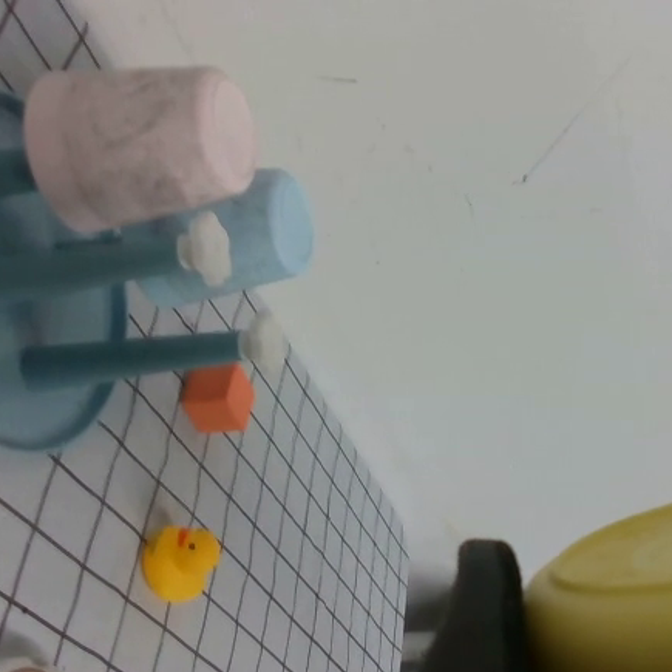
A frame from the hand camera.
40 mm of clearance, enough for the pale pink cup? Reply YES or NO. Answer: NO
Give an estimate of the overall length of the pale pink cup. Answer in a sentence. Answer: From one end to the other, the pale pink cup is roughly 106 mm.
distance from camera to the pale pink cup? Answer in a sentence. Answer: The camera depth at the pale pink cup is 438 mm.
